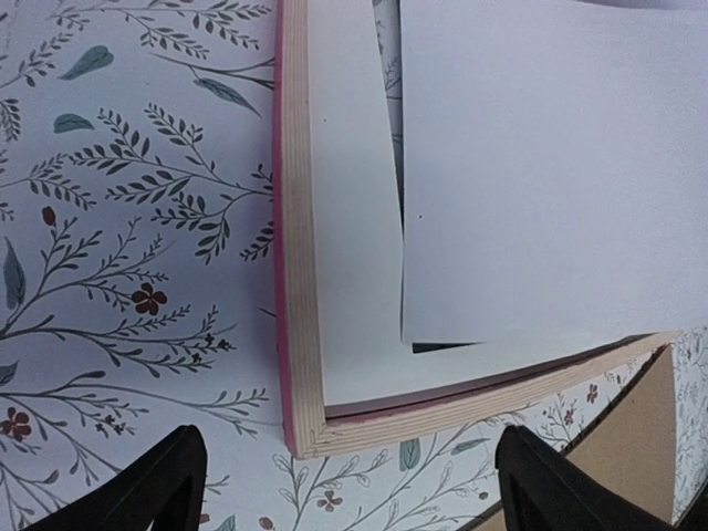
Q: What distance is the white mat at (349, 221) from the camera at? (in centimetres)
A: 19.0
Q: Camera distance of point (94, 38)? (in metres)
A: 0.152
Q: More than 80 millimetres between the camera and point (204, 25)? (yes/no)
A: yes
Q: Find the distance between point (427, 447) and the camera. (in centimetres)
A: 18.4
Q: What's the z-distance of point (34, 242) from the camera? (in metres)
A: 0.129
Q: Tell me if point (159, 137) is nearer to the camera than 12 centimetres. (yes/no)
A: no
